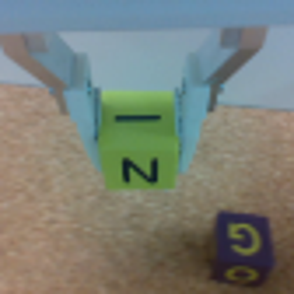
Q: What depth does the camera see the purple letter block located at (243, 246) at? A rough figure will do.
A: 23 centimetres
